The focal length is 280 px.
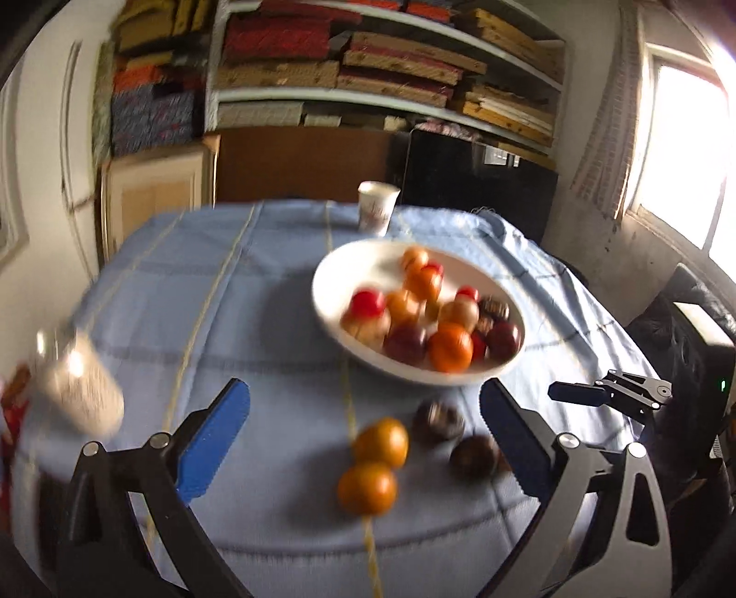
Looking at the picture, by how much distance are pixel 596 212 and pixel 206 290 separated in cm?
173.4

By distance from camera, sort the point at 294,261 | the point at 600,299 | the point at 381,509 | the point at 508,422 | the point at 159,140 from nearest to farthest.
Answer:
1. the point at 508,422
2. the point at 381,509
3. the point at 294,261
4. the point at 159,140
5. the point at 600,299

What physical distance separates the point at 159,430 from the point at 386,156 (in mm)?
1302

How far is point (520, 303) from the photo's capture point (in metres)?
0.39

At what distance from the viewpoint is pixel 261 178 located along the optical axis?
3.678ft

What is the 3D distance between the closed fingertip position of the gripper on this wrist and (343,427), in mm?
103

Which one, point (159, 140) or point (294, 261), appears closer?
point (294, 261)

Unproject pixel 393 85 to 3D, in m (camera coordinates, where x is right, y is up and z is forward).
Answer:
(0.135, 0.980, 0.995)

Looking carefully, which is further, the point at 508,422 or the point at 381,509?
the point at 381,509

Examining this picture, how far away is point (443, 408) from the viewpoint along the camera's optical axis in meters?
0.21

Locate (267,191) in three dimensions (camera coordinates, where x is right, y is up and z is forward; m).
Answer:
(-0.434, 0.505, 1.158)

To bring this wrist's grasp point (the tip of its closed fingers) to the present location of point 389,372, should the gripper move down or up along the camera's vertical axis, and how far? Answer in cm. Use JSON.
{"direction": "down", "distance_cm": 2.1}

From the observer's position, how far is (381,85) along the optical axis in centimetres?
98.8

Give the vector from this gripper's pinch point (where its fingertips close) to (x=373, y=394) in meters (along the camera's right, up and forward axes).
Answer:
(0.009, -0.045, 0.108)

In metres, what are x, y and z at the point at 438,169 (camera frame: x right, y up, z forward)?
(0.340, 0.614, 1.165)

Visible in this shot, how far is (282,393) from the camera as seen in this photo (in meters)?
0.23

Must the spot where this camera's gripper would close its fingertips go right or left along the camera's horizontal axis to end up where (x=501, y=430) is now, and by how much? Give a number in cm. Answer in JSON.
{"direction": "right", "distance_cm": 5.0}

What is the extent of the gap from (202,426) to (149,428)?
6.75 inches

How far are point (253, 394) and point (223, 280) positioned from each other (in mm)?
181

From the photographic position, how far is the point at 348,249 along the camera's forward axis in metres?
0.37

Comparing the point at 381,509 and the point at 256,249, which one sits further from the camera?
the point at 256,249

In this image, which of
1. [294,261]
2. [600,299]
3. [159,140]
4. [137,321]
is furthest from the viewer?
[600,299]

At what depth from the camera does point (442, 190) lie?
122.5 cm

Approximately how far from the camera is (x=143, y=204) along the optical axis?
0.94 m

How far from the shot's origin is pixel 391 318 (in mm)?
275

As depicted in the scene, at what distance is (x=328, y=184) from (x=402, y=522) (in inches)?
50.26
